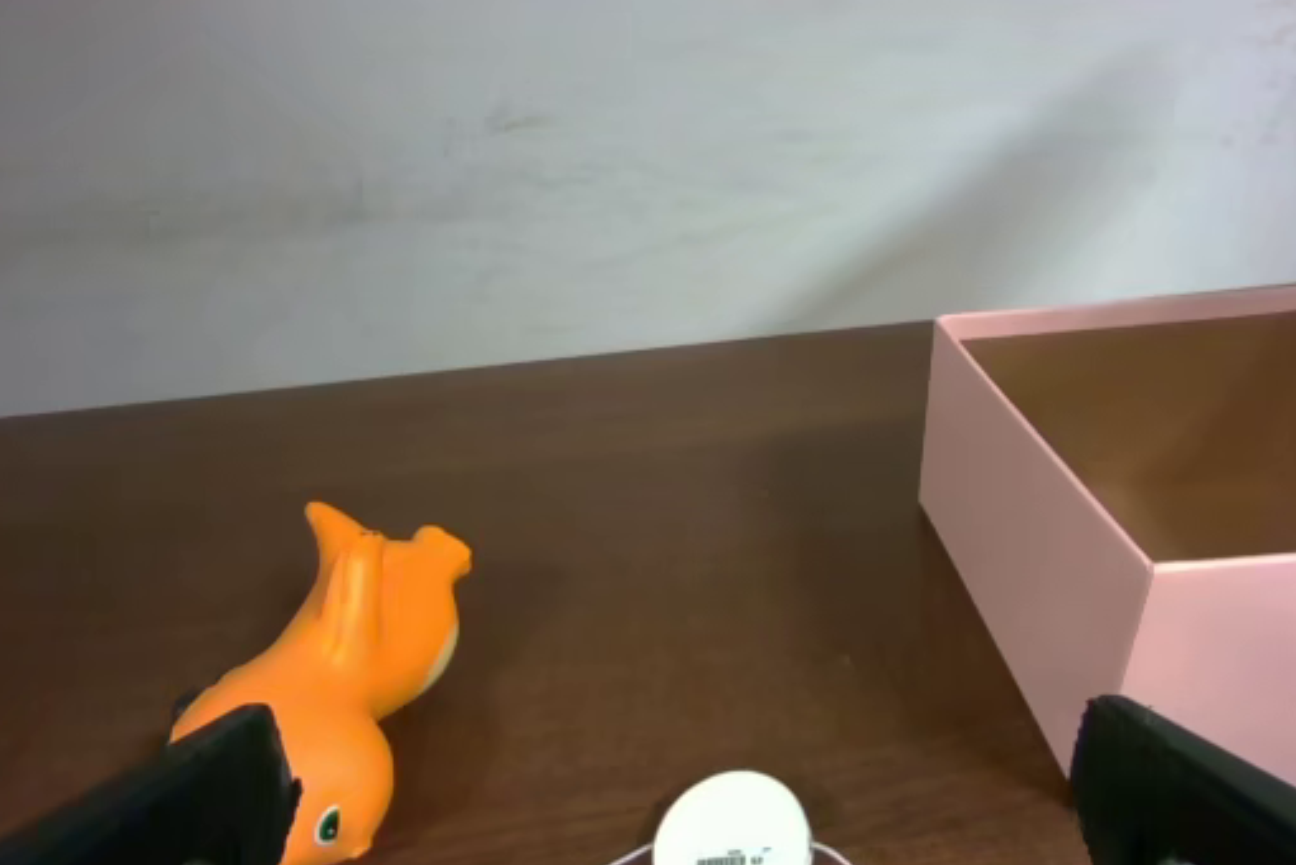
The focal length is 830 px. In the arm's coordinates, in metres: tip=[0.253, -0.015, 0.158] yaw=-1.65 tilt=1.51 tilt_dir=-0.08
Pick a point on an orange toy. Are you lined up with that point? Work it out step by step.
Orange toy: pixel (358, 655)
Going straight down, the gripper lands: below the image
Error right in the image ≈ -0.120 m
Error up in the image ≈ 0.141 m
Image right, in the arm's axes = (cos(yaw), sin(yaw)) = (cos(-1.65), sin(-1.65)) = (-0.079, -0.997)
Image up, in the arm's axes = (-sin(yaw), cos(yaw)) = (0.997, -0.079)
Move = error right × image right + error up × image up = -0.120 × (-0.079, -0.997) + 0.141 × (0.997, -0.079) = (0.150, 0.109) m
New position = tip + move = (0.253, -0.015) + (0.150, 0.109) = (0.403, 0.094) m
Length of the move = √(0.150² + 0.109²) = 0.185 m
Lined up (within 0.02 m)? 0.185 ≥ 0.02, so no
